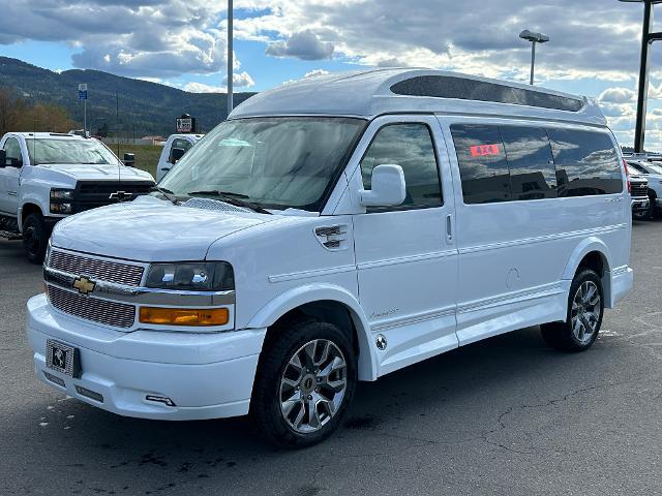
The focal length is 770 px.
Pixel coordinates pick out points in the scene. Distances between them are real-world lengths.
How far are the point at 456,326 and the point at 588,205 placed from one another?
2.24 metres

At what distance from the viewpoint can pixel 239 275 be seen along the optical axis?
4.04 meters

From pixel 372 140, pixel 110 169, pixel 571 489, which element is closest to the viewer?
pixel 571 489

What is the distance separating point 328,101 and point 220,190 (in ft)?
3.11

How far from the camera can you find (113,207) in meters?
5.04

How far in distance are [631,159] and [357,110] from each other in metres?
22.7

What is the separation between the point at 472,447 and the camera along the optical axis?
4609 millimetres

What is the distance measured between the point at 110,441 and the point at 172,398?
3.03ft

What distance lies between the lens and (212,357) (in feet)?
12.8

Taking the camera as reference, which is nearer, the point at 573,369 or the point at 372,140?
the point at 372,140

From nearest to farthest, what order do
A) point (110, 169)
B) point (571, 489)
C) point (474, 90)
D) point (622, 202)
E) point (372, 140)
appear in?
point (571, 489) → point (372, 140) → point (474, 90) → point (622, 202) → point (110, 169)

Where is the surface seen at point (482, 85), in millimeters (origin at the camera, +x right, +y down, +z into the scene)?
(1200, -1290, 6109)

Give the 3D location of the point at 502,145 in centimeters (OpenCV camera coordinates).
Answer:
(133, -80, 601)

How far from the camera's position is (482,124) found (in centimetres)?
587

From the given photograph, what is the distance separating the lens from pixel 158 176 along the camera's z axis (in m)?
16.0

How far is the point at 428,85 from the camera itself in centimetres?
557

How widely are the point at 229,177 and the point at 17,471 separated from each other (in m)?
2.19

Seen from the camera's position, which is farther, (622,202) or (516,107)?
(622,202)

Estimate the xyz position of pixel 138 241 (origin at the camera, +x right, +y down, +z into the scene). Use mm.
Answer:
(-1022, -36, 4086)

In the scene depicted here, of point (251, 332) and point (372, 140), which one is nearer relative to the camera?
point (251, 332)

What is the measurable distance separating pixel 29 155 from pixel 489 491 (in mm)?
10620

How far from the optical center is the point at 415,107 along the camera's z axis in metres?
5.34

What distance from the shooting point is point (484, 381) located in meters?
6.05
